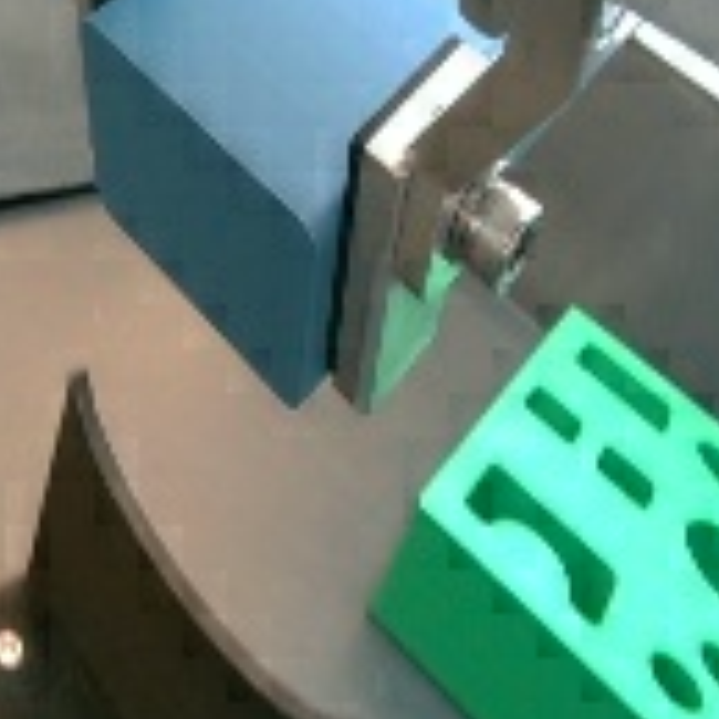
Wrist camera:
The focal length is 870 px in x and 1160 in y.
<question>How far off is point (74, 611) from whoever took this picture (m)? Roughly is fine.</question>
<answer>0.28 m.</answer>
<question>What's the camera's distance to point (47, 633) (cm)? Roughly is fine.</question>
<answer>28 cm.</answer>
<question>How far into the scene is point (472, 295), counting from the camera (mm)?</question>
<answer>615 mm.</answer>
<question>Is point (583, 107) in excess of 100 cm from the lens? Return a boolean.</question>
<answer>False</answer>
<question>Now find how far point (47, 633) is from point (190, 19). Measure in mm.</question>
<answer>202 mm.</answer>
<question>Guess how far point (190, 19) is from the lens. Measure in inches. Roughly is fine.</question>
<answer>5 in.</answer>
